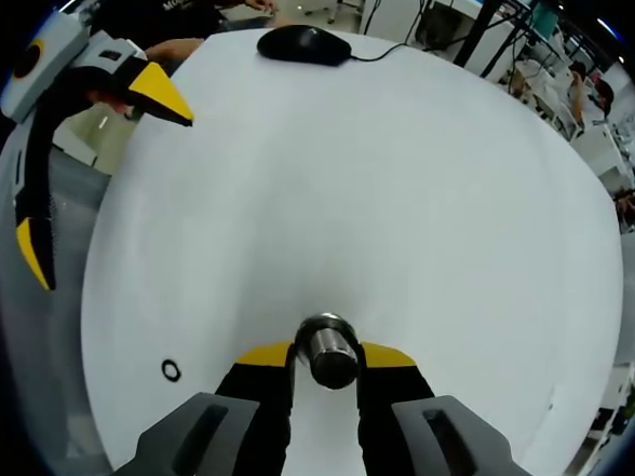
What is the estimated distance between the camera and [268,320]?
0.465 ft

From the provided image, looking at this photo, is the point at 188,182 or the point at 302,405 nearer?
the point at 302,405

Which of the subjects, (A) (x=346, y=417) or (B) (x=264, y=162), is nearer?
(A) (x=346, y=417)

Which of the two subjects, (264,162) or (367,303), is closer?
(367,303)

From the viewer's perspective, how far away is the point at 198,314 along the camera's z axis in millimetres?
140

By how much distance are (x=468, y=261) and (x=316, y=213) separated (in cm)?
12.7

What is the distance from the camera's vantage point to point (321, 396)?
0.130m

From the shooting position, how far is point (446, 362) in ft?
0.447

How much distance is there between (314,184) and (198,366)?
0.161 m

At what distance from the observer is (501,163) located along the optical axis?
0.183 meters

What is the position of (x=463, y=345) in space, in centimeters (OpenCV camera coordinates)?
(11.6, 8.5, 13.9)

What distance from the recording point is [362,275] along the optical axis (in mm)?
151

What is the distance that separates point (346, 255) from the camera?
0.504ft

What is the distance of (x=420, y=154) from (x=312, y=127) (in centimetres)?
9.6

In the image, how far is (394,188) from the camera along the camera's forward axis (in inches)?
6.59

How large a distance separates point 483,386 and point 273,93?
1.107ft

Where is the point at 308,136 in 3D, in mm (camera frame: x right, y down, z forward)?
(-7, -84, 176)
